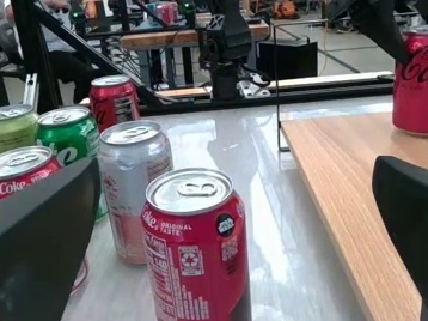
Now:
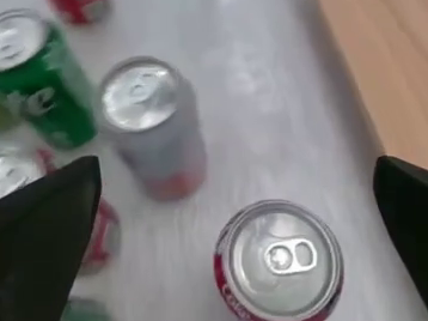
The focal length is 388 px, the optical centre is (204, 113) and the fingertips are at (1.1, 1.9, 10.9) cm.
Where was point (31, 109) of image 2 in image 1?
[58, 161]
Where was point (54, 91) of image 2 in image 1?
[76, 154]
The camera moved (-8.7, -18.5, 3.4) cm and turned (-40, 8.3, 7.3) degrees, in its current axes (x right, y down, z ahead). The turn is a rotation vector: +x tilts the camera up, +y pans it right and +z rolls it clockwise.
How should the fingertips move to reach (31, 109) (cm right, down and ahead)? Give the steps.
Match in image 1: (58, 161)
Lens distortion: small
Without the rotation = (58, 161) rotated by (40, -8.3, -7.3) degrees = (-55, -116)
Parallax in y = -116 − 109 = -225 px
Pixels from centre = -116 − 113 = -229 px
Depth = (focal length × move down − pixels from centre × move ahead) ÷ parallax = (388 × (-18.5) − (-229) × 3.4) ÷ (-225) = (-7178 − (-778.6)) ÷ (-225) = -6399.4 ÷ (-225) = 28.4 cm
Right of the camera = (x − centre x) × depth ÷ focal length = (31 − 204) × 28.4 ÷ 388 = -12.7 cm
Down from the camera = (y − centre y) × depth ÷ focal length = (109 − 113) × 28.4 ÷ 388 = -0.3 cm
Offset = (right, down, depth) − fingertips = (-12.7, -0.3, 28.4) − (1.1, 1.9, 10.9) = (-13.8, -2.2, 17.5) cm
Between the fingers? no
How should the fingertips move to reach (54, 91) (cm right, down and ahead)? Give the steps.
Match in image 1: (76, 154)
Lens distortion: small
Without the rotation = (76, 154) rotated by (40, -8.3, -7.3) degrees = (-36, -129)
Parallax in y = -129 − 91 = -220 px
Pixels from centre = -129 − 113 = -242 px
Depth = (focal length × move down − pixels from centre × move ahead) ÷ parallax = (388 × (-18.5) − (-242) × 3.4) ÷ (-220) = (-7178 − (-822.8)) ÷ (-220) = -6355.2 ÷ (-220) = 28.9 cm
Right of the camera = (x − centre x) × depth ÷ focal length = (54 − 204) × 28.9 ÷ 388 = -11.2 cm
Down from the camera = (y − centre y) × depth ÷ focal length = (91 − 113) × 28.9 ÷ 388 = -1.6 cm
Offset = (right, down, depth) − fingertips = (-11.2, -1.6, 28.9) − (1.1, 1.9, 10.9) = (-12.3, -3.5, 18.0) cm
Between the fingers? no
